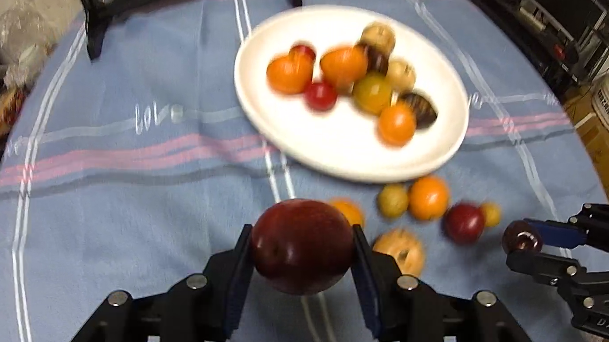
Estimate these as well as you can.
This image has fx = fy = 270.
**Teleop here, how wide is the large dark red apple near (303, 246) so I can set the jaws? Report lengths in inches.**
1.6 in.

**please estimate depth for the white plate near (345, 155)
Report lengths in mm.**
244 mm.

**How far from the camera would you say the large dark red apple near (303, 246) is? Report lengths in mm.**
92 mm.

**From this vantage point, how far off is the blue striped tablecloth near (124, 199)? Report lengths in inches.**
8.1 in.

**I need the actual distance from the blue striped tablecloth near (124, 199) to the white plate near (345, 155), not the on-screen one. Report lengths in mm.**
207 mm.

